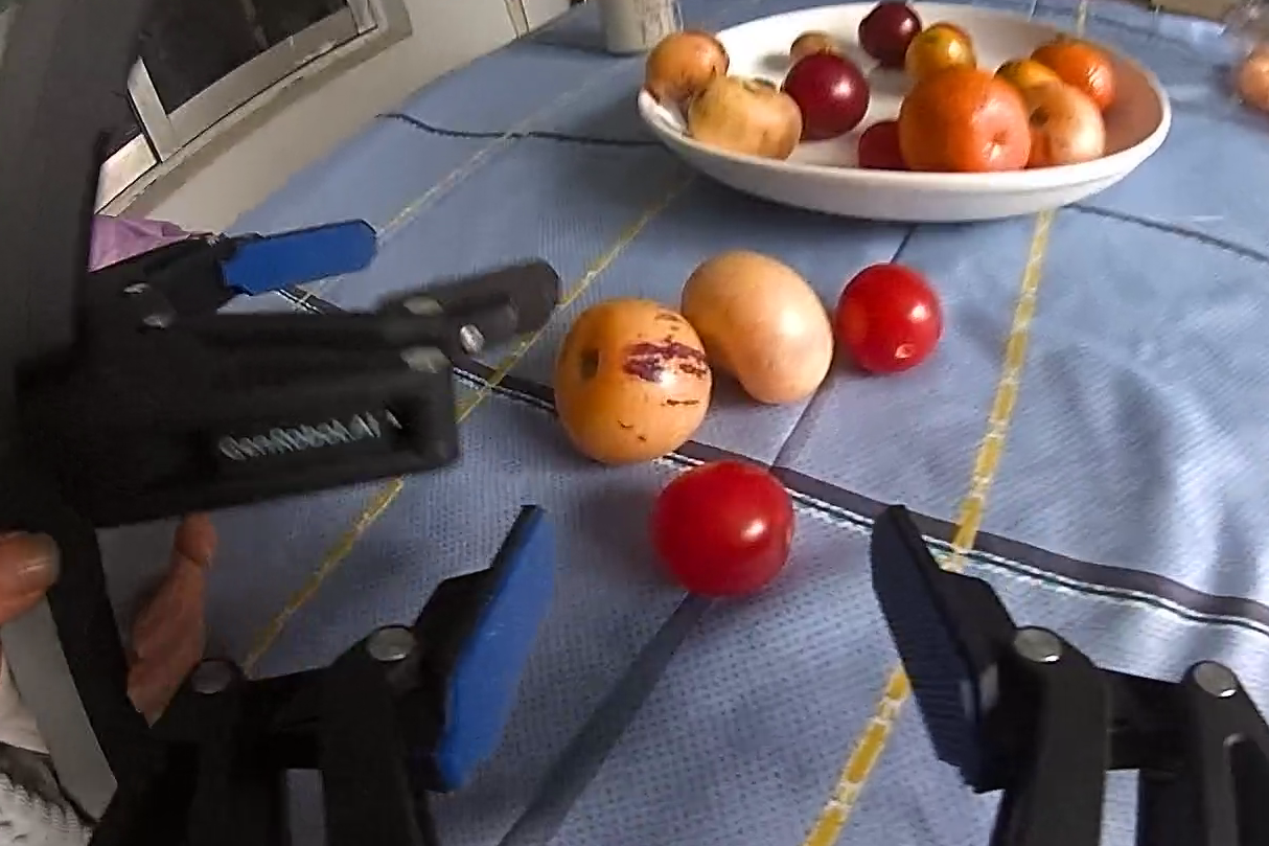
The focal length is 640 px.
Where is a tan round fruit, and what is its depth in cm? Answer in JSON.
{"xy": [630, 381], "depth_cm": 15.3}
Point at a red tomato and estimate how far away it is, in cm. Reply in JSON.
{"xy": [723, 518], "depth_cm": 13.4}
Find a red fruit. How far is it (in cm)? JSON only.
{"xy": [828, 88], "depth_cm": 26.4}
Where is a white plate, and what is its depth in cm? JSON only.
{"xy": [823, 178], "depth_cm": 20.5}
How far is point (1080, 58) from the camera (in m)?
0.245
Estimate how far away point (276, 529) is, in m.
0.178
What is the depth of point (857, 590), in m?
0.140
